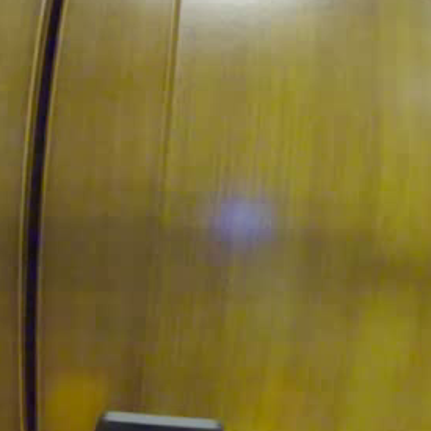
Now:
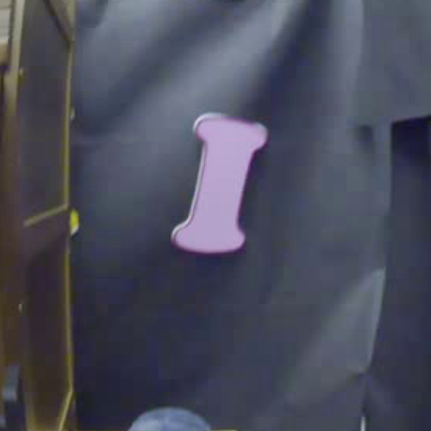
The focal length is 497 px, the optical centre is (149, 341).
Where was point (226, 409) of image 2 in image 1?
out of view
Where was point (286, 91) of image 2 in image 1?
hidden
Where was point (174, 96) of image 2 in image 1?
hidden
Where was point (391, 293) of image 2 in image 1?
out of view
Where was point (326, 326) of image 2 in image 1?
out of view
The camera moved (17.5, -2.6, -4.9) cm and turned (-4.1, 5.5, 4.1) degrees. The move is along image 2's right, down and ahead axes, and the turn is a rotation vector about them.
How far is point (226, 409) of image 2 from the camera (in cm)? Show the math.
In image 1: out of view, so can't triangulate
Depth by eye ≈ 115.8 cm
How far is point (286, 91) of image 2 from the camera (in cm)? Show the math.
In image 1: hidden, so can't triangulate
Depth by eye ≈ 86.4 cm
